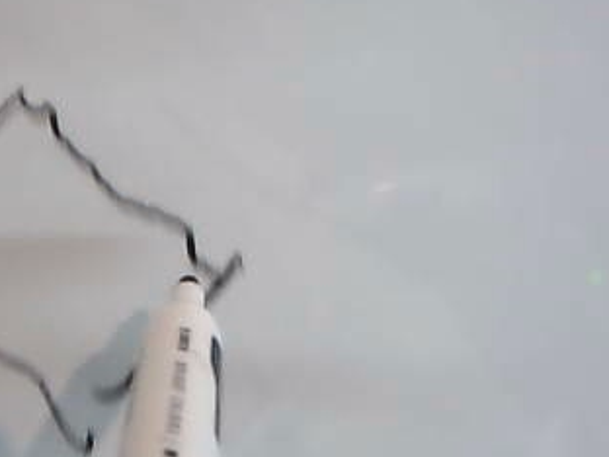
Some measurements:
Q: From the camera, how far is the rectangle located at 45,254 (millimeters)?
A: around 234 mm
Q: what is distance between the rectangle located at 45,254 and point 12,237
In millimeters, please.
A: around 11 mm
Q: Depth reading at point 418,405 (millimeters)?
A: around 210 mm
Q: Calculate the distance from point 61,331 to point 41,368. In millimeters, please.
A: around 14 mm
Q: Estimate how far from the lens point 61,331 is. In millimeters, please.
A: around 239 mm
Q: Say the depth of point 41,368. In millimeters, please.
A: around 245 mm
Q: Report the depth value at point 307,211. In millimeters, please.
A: around 214 mm
